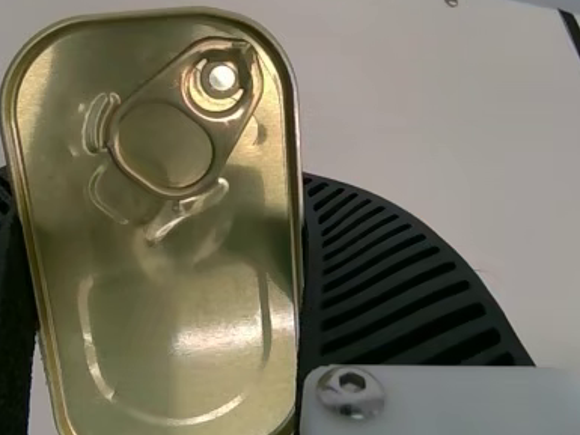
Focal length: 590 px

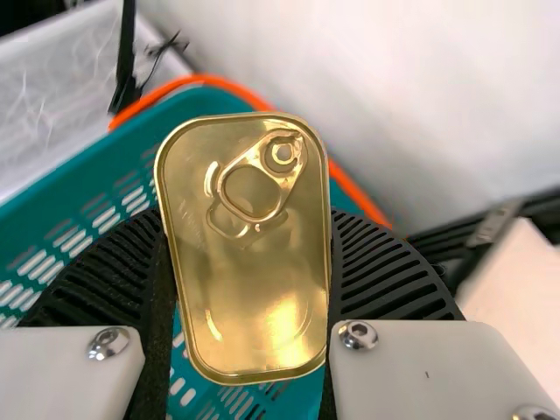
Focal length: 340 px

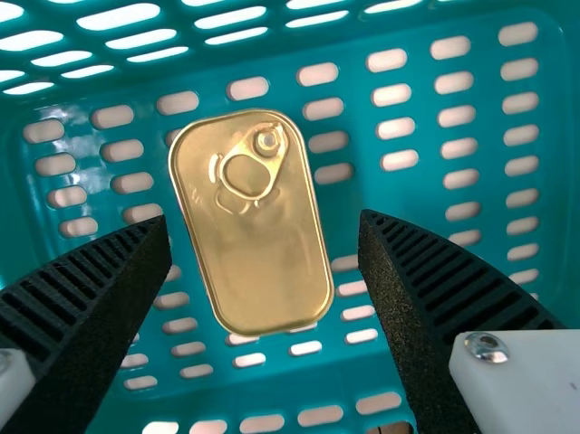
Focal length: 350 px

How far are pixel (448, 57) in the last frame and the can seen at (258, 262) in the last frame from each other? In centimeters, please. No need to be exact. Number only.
15
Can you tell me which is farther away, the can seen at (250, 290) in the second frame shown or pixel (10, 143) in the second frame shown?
pixel (10, 143) in the second frame shown
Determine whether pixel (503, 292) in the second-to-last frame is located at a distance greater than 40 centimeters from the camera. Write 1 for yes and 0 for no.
0
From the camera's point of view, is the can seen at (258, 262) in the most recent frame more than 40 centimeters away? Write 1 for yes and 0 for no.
0
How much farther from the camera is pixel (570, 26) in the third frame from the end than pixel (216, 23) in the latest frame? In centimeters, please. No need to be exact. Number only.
52
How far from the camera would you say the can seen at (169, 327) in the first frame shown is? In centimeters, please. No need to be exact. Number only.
11
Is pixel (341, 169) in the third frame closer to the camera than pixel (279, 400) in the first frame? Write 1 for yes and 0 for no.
0
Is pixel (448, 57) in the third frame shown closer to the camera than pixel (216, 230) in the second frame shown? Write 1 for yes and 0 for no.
0
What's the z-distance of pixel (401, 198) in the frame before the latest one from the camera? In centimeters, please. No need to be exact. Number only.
49
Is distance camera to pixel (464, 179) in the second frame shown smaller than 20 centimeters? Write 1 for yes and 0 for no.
0
